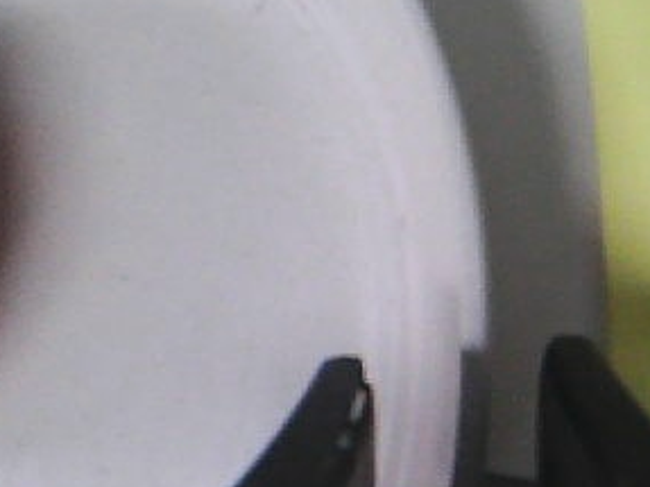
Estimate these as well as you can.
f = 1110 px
depth at pixel (55, 338): 18.7 centimetres
depth at pixel (275, 123): 17.2 centimetres
depth at pixel (345, 16): 16.7 centimetres
